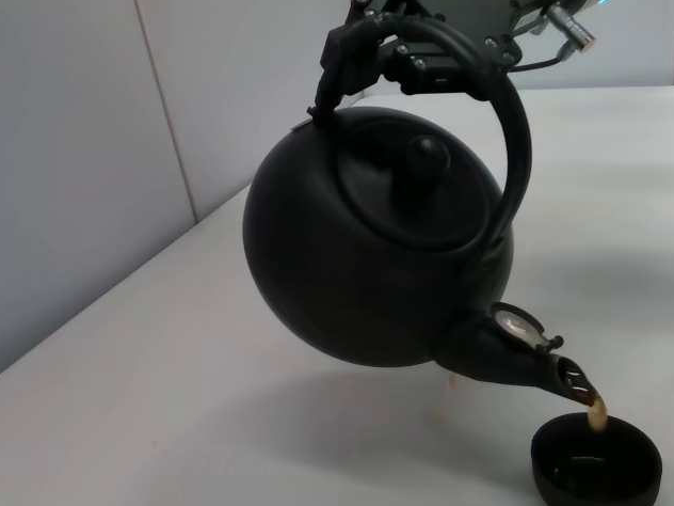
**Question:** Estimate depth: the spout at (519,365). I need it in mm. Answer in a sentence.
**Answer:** In this image, the depth of the spout at (519,365) is roughly 252 millimetres.

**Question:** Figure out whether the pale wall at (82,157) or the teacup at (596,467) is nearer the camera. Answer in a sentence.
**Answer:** The nearer to the camera, of the teacup at (596,467) and the pale wall at (82,157), is the teacup.

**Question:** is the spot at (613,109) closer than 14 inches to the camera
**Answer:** no

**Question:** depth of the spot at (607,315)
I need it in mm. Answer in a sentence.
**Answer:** From the lens, the spot at (607,315) is about 409 millimetres away.

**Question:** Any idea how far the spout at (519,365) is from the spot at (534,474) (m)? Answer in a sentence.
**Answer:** A straight line from the spout at (519,365) to the spot at (534,474) would be 0.063 metres long.

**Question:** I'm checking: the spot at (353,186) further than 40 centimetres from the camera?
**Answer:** no

